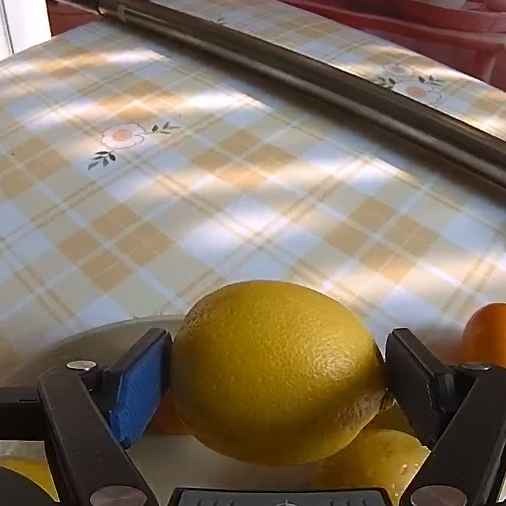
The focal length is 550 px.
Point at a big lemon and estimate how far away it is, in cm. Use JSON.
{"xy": [278, 378], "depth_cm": 12.7}
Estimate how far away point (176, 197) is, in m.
0.311
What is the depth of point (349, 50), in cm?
46.9
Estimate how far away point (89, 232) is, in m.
0.287
